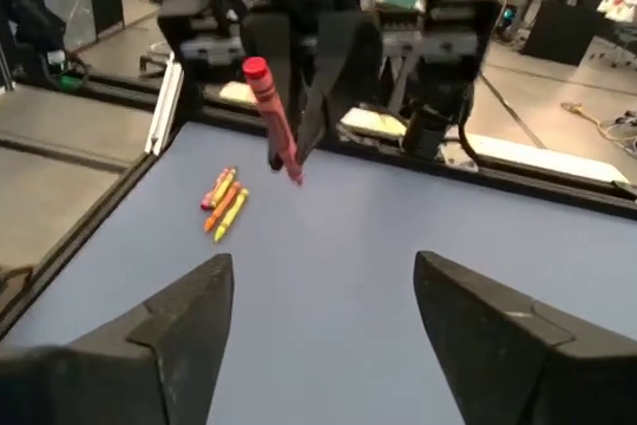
- Would pushing the loose crayons near x=225, y=201 toward the gripper mean moving it leftward in the camera's view?
= no
- If the camera fired its flash, would the held crayon near x=273, y=118 catch less of that light than the loose crayons near x=225, y=201?
= no
- Suppose the image is rotated 180 degrees. Which of the loose crayons near x=225, y=201 or the held crayon near x=273, y=118 would end up nearer the bottom edge?
= the held crayon
